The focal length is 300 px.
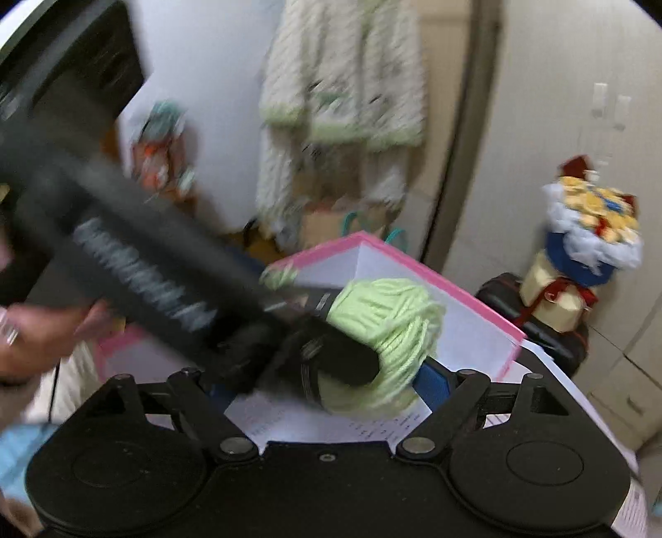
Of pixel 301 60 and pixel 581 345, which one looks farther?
pixel 301 60

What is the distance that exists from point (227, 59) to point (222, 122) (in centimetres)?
30.9

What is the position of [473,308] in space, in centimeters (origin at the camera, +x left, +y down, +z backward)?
(-13.2, 1.9, -25.7)

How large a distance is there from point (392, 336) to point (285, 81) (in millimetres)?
841

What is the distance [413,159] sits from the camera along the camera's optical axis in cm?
109.0

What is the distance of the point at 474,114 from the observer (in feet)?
2.468

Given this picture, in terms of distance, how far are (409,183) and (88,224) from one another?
123.5cm

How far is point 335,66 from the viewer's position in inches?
28.46

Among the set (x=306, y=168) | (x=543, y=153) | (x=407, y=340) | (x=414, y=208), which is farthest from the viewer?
(x=306, y=168)

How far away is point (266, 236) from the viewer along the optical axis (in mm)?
1583

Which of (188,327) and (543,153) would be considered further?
(543,153)

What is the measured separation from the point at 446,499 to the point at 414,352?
0.071 m

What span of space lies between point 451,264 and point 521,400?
1.013 meters

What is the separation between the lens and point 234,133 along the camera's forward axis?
1280mm

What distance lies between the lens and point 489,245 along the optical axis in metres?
0.862

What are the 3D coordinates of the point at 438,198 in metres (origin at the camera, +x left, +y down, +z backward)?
(-0.281, -0.227, -0.724)

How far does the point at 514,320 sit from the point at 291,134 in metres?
0.816

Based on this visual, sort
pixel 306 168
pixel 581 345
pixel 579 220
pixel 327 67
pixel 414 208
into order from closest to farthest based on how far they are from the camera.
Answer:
pixel 579 220
pixel 581 345
pixel 327 67
pixel 414 208
pixel 306 168

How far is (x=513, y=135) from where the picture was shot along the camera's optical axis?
0.670 meters

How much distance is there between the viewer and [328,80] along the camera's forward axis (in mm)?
742

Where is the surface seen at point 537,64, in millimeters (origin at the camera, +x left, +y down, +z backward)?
(-561, -597, -510)

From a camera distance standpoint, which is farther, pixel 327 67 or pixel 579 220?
pixel 327 67

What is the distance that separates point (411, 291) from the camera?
4.78 inches
